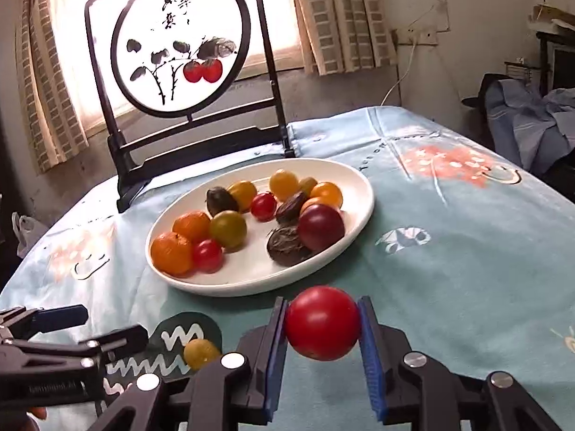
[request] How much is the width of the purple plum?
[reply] 1.5 in
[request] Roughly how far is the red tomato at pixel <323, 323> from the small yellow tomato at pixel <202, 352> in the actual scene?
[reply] 4.8 in
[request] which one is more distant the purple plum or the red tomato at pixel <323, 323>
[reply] the purple plum
